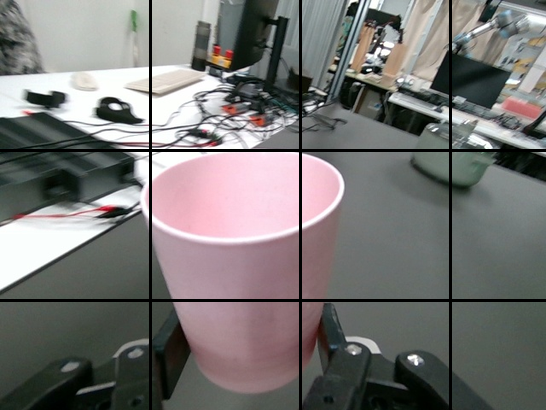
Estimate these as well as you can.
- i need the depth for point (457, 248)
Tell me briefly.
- Roughly 74.8 centimetres from the viewpoint.
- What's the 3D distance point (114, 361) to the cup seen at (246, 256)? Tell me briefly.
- It's about 7.3 centimetres.
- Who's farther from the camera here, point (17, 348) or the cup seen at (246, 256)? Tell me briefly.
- The more distant is point (17, 348).
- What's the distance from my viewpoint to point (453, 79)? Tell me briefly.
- Around 262.8 centimetres.
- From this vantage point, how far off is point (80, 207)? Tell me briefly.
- Estimated at 53.4 centimetres.
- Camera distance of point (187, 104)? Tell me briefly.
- That's 111.0 centimetres.
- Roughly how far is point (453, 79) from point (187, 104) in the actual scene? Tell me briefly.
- 239.4 centimetres
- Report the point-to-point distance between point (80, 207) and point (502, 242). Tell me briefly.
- 94.9 centimetres or so.
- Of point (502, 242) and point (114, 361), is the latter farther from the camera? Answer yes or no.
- no
